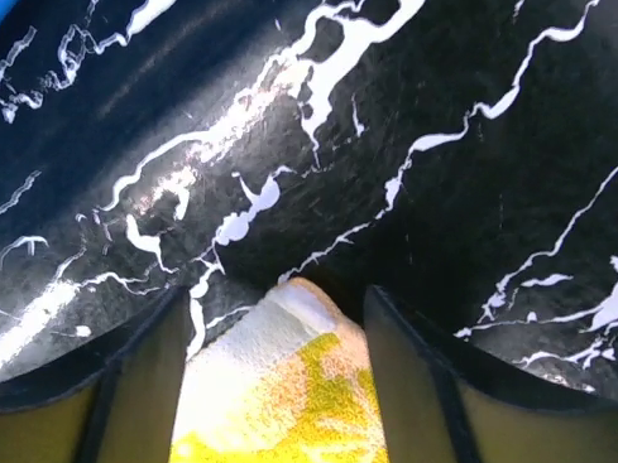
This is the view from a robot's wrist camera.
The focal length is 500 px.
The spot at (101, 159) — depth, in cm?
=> 16.6 cm
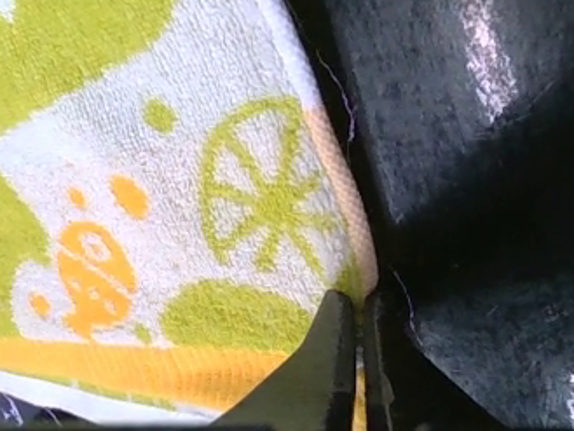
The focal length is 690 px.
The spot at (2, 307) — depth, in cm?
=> 24.1 cm
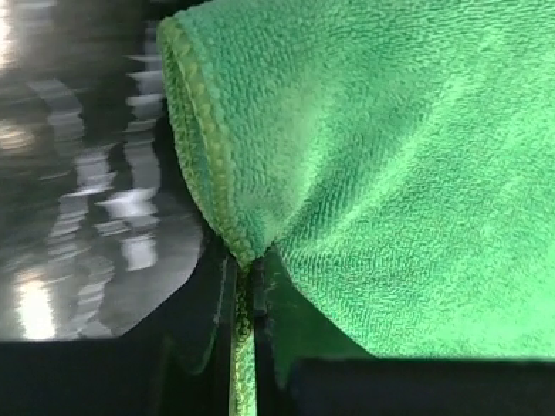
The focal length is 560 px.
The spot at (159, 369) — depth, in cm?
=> 3.6 cm
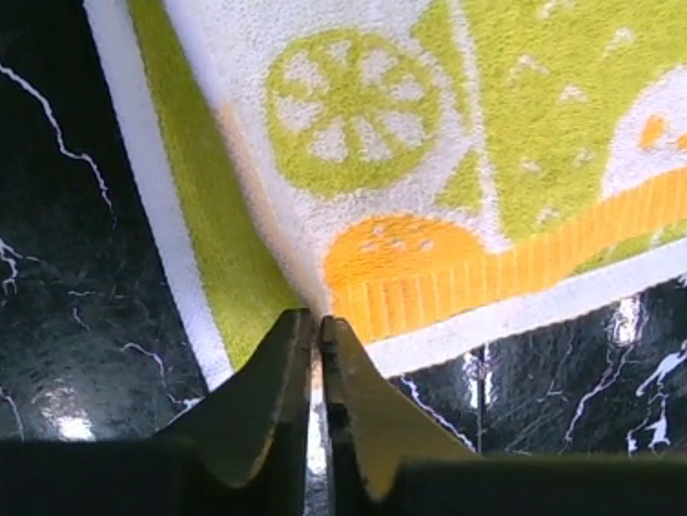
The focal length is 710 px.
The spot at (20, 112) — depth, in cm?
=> 12.3 cm
